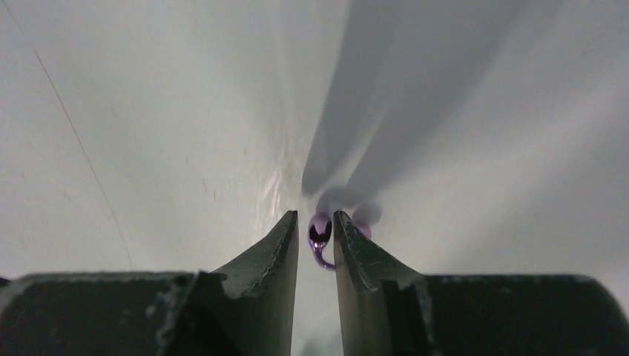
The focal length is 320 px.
Question: Who's closer to the camera, the spot at pixel x=113, y=42 or the spot at pixel x=194, y=186?
Answer: the spot at pixel x=113, y=42

Question: Who's closer to the camera, the spot at pixel x=314, y=219 or the spot at pixel x=202, y=113?
Answer: the spot at pixel x=202, y=113

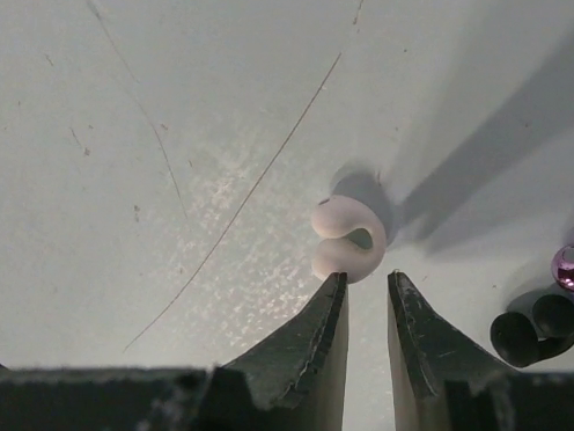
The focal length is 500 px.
Question: Who's closer to the camera, the spot at pixel x=542, y=404 or the spot at pixel x=189, y=293?
Answer: the spot at pixel x=542, y=404

Question: Who's closer to the camera, the spot at pixel x=535, y=429 or the spot at pixel x=406, y=256?
Answer: the spot at pixel x=535, y=429

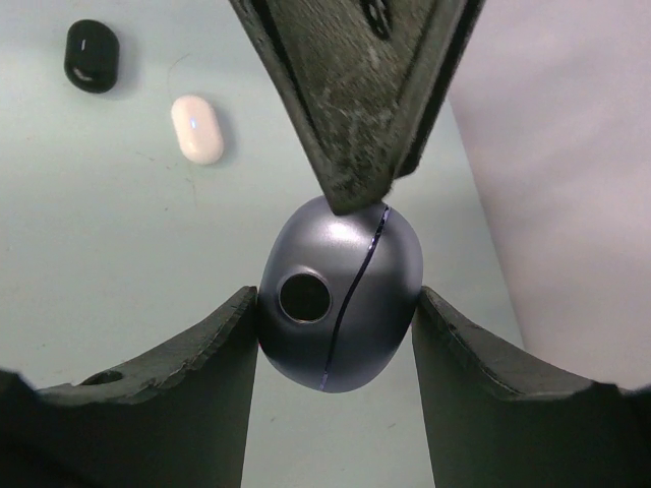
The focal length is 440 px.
Question: Who's closer to the camera, the spot at pixel x=105, y=294 or the spot at pixel x=550, y=112?
Answer: the spot at pixel x=105, y=294

Question: Who's closer to the camera, the spot at pixel x=156, y=411 or the spot at pixel x=239, y=130?
Answer: the spot at pixel x=156, y=411

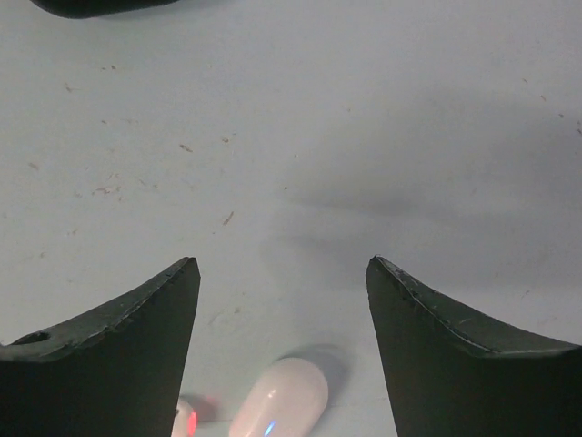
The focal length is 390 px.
Question: Who's closer to the camera, the spot at pixel x=245, y=79 or the spot at pixel x=166, y=408?
Answer: the spot at pixel x=166, y=408

Question: Who's closer to the camera, the spot at pixel x=469, y=85 or the spot at pixel x=336, y=401?
Answer: the spot at pixel x=469, y=85

